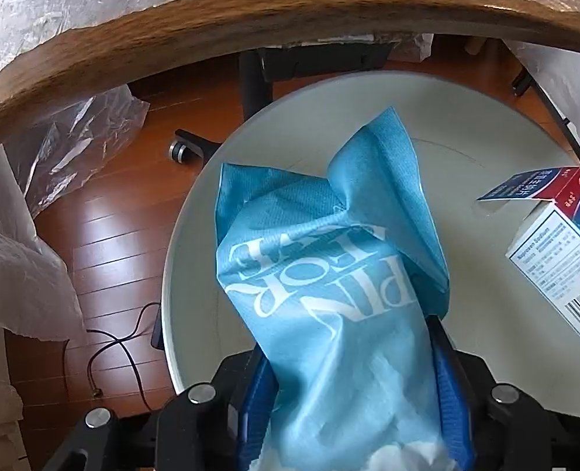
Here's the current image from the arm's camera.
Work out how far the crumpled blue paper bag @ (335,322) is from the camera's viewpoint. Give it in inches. The camera is 3.3 in from the crumpled blue paper bag @ (335,322).
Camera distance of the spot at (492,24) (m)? It's about 0.092 m away.
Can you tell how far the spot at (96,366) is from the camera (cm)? Depth: 84.9 cm.
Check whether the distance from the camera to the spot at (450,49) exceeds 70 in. No.
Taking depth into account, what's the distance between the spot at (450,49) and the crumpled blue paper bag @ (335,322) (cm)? approx 144.1 cm
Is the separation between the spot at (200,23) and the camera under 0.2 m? Yes.
